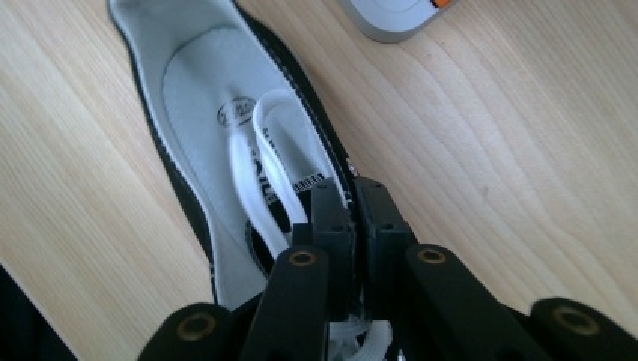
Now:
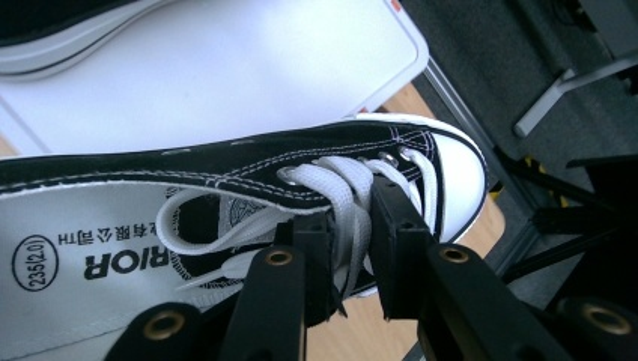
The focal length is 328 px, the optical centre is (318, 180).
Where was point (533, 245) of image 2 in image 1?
out of view
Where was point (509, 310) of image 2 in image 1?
on the gripper
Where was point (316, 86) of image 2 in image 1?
out of view
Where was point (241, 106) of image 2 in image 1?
out of view
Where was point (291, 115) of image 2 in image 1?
out of view
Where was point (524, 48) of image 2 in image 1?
out of view
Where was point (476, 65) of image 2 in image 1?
out of view
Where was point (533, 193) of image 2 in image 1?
out of view
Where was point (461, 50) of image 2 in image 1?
out of view
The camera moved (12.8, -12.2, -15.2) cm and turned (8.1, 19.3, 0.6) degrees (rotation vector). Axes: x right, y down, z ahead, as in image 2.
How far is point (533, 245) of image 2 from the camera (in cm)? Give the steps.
Same point in image 1: out of view, so can't triangulate
Estimated depth ≈ 139.6 cm
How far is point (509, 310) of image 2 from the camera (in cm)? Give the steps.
Same point in image 1: it moves with the camera, so can't triangulate
Estimated depth ≈ 5.6 cm
